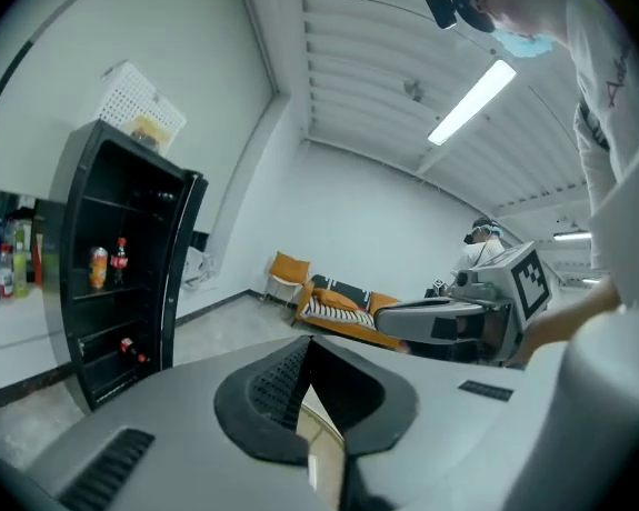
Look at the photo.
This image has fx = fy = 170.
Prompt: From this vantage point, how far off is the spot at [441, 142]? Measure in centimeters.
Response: 143.0 cm.

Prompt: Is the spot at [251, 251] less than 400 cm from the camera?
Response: Yes.

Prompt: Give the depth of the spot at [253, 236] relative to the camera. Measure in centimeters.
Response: 198.5 cm.

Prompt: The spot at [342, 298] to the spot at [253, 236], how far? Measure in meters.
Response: 1.363 m.

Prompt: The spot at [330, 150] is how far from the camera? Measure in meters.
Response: 2.516 m.

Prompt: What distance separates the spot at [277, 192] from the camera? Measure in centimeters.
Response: 223.5 cm.

